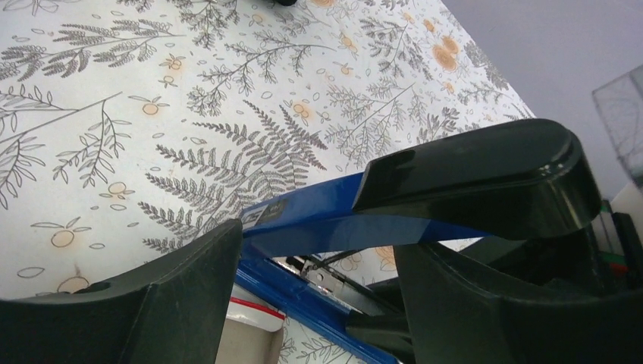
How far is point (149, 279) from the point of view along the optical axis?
80 mm

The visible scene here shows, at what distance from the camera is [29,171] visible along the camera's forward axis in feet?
0.52

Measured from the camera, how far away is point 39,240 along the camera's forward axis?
14.8cm

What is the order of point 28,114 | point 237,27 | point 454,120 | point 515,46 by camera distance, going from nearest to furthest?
point 28,114 → point 237,27 → point 454,120 → point 515,46

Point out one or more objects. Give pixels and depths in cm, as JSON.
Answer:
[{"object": "small white-and-red cardboard staple box", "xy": [251, 328], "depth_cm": 17.5}]

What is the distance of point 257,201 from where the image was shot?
0.21m

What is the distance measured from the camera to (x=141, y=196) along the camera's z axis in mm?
177

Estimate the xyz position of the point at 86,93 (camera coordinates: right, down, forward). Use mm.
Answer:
(-136, -53, 185)

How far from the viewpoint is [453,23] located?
474mm

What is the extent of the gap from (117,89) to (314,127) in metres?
0.13

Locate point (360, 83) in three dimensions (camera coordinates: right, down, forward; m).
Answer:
(0.036, -0.098, 0.310)

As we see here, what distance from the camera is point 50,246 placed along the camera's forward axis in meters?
0.15

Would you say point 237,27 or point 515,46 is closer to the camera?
point 237,27

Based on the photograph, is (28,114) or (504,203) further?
(28,114)

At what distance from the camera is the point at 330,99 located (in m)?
0.28

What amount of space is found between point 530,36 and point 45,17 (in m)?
0.56

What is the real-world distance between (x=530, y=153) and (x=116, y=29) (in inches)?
9.72

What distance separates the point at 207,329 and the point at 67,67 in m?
0.18
